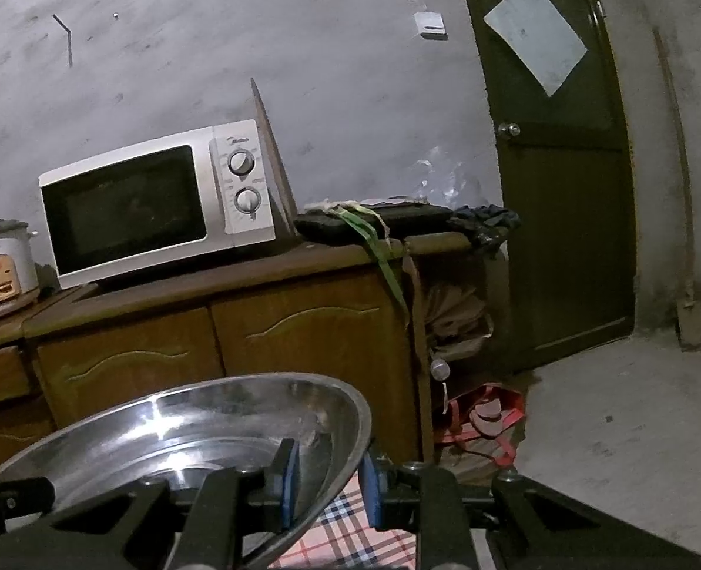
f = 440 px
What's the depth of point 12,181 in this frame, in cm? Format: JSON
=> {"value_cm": 102}
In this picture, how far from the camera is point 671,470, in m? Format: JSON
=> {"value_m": 0.94}
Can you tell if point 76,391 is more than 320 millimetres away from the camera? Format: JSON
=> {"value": true}
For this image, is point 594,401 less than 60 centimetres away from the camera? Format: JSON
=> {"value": false}
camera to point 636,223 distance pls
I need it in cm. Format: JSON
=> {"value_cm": 180}
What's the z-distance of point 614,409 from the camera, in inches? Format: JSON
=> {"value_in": 52}
